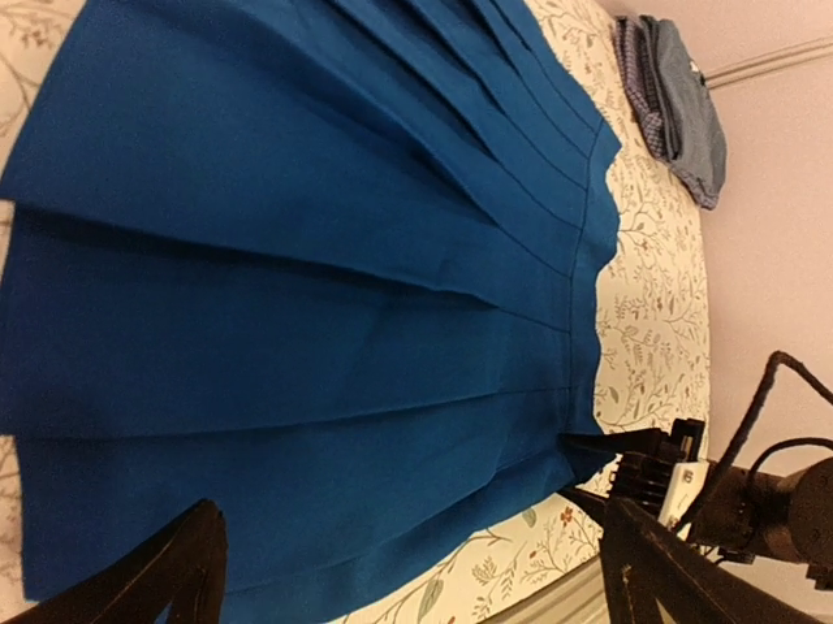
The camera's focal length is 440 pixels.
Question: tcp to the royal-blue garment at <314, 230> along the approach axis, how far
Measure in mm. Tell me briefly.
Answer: Approximately 124 millimetres.

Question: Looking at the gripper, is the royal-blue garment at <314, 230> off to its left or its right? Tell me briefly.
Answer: It's left for the royal-blue garment at <314, 230>.

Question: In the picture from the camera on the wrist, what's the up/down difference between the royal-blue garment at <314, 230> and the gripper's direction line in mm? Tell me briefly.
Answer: Estimate: 35 millimetres up.

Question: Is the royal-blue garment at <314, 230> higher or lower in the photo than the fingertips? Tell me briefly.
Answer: In the photo, the royal-blue garment at <314, 230> appears higher than the fingertips.

